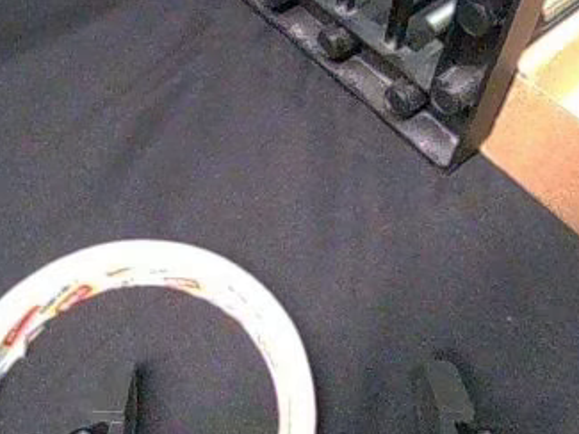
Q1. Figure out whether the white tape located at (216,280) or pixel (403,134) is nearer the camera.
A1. the white tape located at (216,280)

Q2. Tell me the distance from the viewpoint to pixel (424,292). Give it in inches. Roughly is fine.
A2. approximately 8in

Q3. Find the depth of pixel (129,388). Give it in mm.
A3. approximately 171mm

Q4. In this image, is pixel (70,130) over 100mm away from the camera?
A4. yes

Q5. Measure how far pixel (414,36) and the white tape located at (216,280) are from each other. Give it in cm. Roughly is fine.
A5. approximately 11cm

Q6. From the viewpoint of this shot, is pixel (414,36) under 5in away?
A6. no

